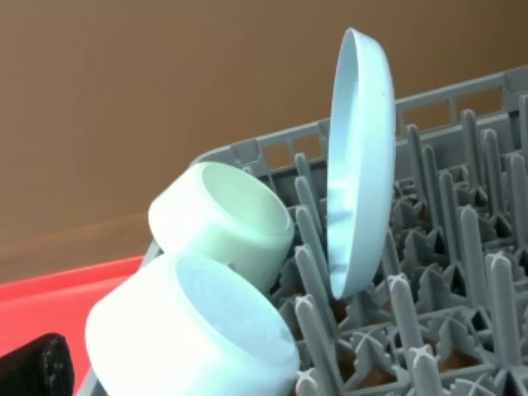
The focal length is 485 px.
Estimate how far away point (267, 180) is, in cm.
51.8
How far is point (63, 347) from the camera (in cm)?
9.1
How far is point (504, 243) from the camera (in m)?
0.383
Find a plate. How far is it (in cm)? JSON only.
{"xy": [357, 161], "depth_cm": 26.0}
